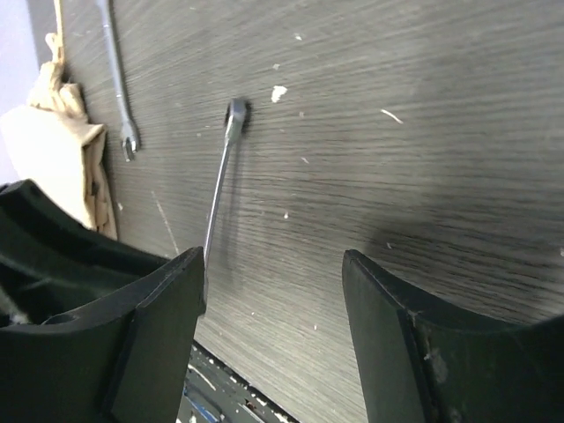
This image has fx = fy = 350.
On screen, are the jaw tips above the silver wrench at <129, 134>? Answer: No.
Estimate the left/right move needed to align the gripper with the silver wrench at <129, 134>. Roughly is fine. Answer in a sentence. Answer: The side-to-side move that centers the gripper on the silver wrench at <129, 134> is 13 cm left.
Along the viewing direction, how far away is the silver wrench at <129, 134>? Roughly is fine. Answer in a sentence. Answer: The silver wrench at <129, 134> is at a depth of 31 cm.
